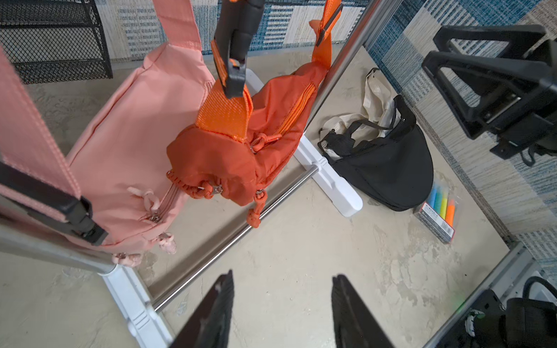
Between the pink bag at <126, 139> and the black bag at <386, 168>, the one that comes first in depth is the pink bag.
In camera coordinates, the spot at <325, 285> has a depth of 44.7 centimetres.
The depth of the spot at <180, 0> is 20.3 centimetres.
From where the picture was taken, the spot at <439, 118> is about 72.9 centimetres away.
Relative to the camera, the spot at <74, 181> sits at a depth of 11.3 centimetres.
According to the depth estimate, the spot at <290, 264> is 44.4 centimetres from the camera.
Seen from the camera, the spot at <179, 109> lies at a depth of 32.5 centimetres.
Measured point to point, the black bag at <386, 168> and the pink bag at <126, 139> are 51.3 centimetres apart.
